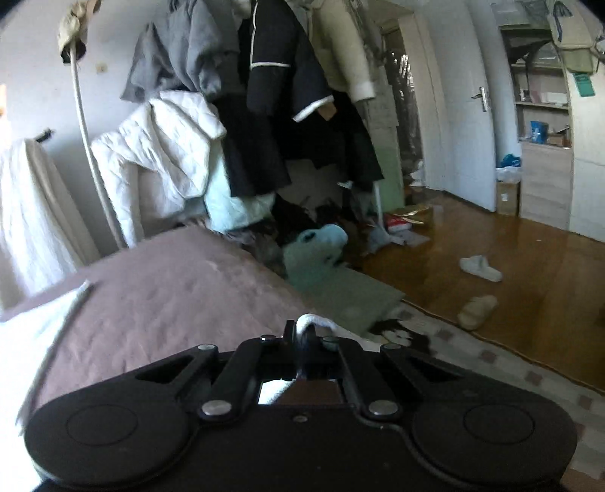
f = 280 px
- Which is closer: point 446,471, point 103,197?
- Point 446,471
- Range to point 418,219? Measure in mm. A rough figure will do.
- 1759 mm
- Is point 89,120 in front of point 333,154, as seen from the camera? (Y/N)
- Y
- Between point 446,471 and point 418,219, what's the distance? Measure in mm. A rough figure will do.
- 1905 mm
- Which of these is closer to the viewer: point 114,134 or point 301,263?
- Point 114,134
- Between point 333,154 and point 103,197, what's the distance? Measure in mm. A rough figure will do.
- 1039 mm
